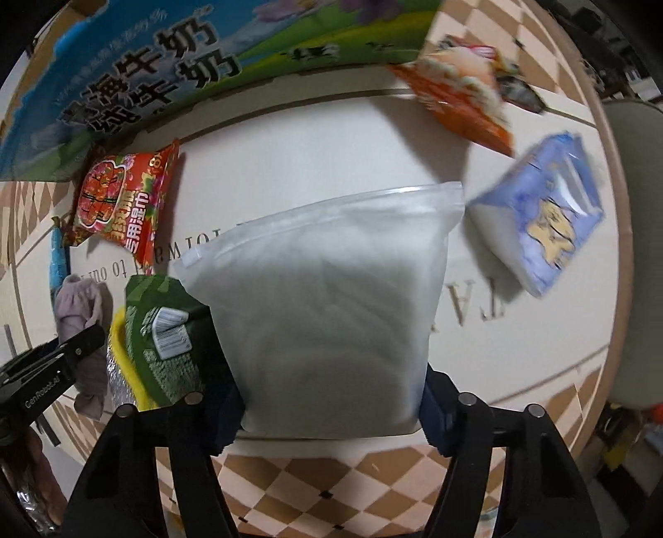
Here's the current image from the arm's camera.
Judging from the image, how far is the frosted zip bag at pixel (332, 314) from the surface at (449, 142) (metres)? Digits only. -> 0.102
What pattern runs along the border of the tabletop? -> It's a brown and cream checkered diamond pattern.
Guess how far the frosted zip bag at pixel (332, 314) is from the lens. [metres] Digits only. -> 0.077
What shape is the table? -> It has a rounded, curved edge.
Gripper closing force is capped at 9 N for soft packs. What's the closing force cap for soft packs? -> 9 N
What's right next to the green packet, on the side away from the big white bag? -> A crumpled greyish-purple cloth is next to it.
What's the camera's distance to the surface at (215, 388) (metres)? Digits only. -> 0.083
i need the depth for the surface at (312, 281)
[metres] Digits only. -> 0.075
